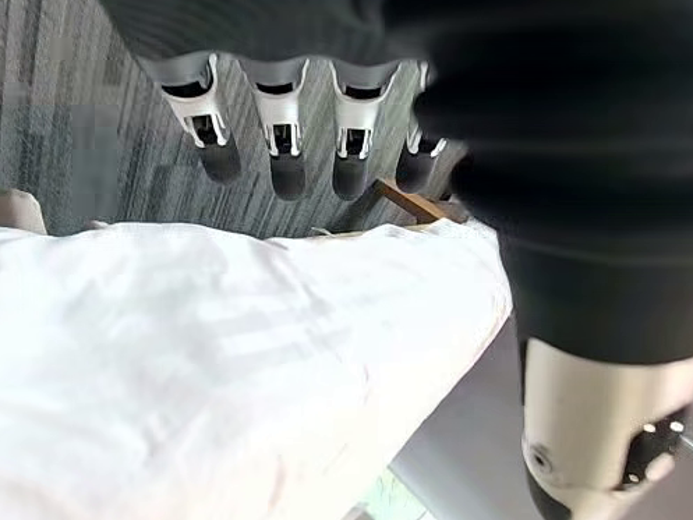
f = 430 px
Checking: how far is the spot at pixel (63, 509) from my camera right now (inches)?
It's roughly 10.9 inches from the lens.

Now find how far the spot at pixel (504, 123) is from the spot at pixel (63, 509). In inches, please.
roughly 13.8 inches

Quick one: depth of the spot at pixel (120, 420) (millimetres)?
I'd estimate 333 millimetres.

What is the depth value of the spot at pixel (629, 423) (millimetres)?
Close to 94 millimetres.

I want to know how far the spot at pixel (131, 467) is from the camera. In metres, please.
Around 0.318 metres.

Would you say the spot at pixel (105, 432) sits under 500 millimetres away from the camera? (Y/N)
Y

